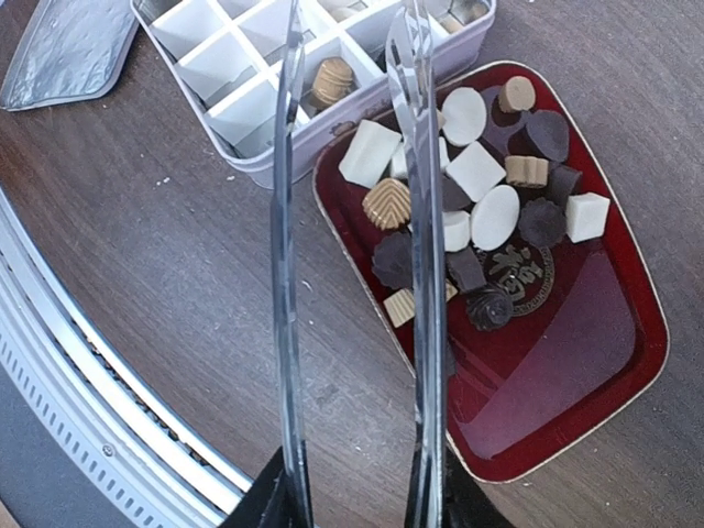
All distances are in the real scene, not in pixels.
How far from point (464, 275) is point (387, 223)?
5.1cm

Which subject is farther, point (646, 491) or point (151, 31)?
point (646, 491)

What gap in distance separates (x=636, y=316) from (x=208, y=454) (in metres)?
0.321

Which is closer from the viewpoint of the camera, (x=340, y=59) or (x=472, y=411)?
(x=340, y=59)

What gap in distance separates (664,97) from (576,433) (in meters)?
0.273

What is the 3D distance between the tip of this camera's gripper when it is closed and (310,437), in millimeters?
149

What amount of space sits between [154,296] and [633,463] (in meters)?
0.386

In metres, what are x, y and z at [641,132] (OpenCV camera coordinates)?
(0.217, -0.098, 0.216)

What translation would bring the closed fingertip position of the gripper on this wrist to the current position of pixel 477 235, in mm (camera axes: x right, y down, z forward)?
(67, -69, 112)

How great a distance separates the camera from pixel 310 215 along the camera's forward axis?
0.228 meters

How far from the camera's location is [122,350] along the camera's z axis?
0.234 meters

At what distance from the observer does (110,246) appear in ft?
0.774

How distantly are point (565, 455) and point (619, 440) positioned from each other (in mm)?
49

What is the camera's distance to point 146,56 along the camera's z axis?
0.783ft

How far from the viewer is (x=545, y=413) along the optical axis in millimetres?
215

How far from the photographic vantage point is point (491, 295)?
20.1 cm

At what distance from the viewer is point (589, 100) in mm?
219

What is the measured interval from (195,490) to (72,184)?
0.858 feet

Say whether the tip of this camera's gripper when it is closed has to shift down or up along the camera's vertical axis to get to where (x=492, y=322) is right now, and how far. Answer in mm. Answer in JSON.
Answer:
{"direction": "up", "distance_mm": 20}

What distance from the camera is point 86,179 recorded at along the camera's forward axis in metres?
0.239

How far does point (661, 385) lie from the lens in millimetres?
210

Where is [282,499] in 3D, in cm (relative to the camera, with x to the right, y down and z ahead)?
(-1.7, 5.3, 7.0)

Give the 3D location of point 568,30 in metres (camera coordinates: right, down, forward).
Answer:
(0.165, -0.181, 0.221)

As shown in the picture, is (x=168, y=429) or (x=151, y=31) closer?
(x=151, y=31)

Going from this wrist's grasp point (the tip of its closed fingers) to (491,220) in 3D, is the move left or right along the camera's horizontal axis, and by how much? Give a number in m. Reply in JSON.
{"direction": "right", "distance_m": 0.075}
